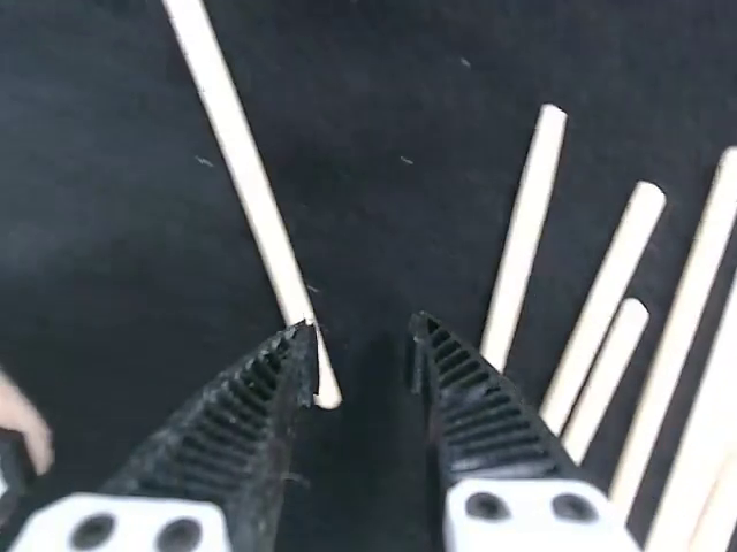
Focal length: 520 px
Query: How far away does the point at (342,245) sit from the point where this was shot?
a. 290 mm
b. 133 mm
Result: b
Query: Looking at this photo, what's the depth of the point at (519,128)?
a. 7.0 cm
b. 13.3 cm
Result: b
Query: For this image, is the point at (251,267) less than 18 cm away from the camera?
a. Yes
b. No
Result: a
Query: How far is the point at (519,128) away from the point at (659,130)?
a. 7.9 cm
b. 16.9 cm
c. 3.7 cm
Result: c
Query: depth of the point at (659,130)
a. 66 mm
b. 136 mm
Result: b
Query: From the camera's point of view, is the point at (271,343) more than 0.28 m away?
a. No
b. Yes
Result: a
